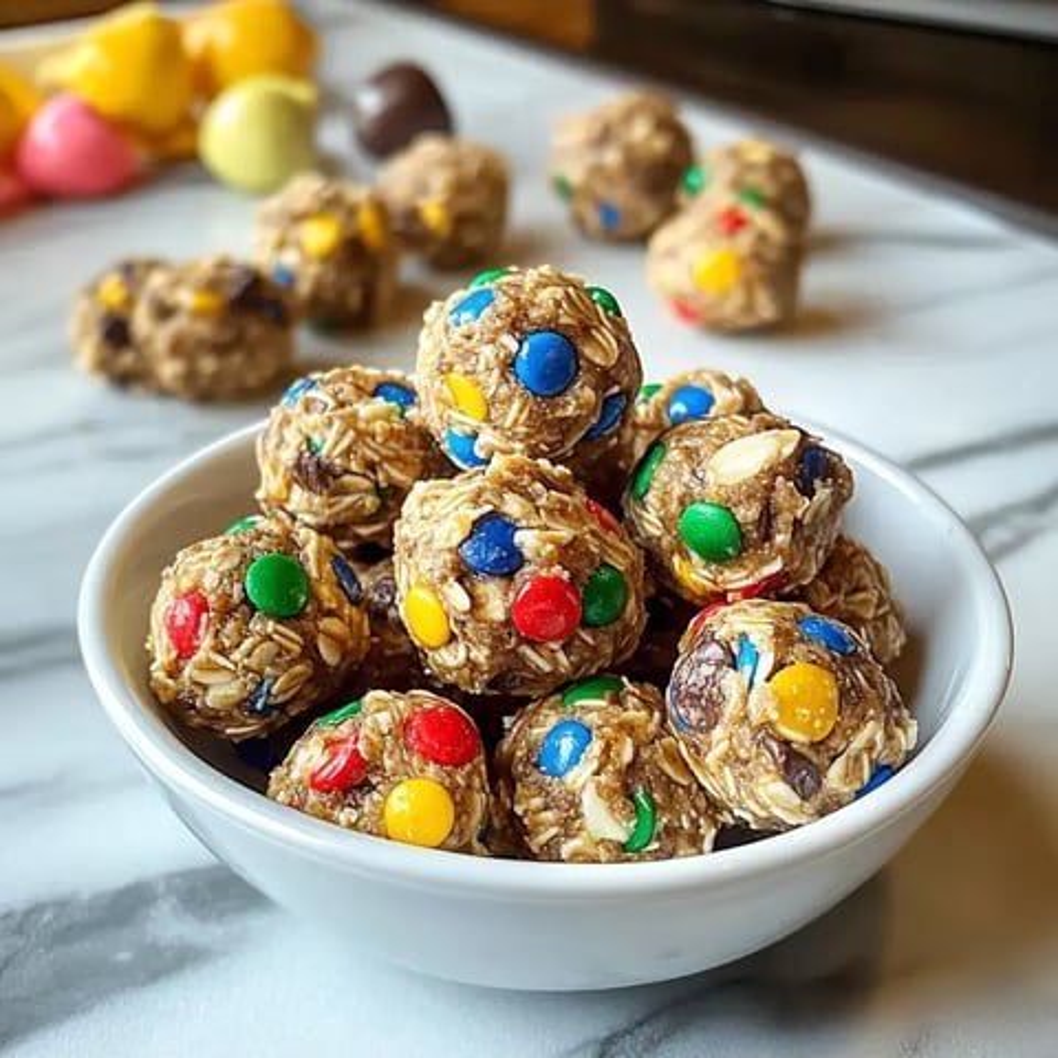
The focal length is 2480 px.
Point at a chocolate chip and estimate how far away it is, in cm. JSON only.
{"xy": [699, 686], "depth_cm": 39.8}
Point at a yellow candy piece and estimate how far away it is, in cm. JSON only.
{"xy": [805, 702], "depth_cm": 39.0}
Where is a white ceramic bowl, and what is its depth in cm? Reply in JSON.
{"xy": [556, 898], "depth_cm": 37.4}
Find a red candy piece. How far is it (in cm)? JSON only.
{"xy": [441, 735], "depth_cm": 40.1}
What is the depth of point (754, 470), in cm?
42.3
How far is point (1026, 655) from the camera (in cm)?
52.2
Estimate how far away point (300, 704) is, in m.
0.43
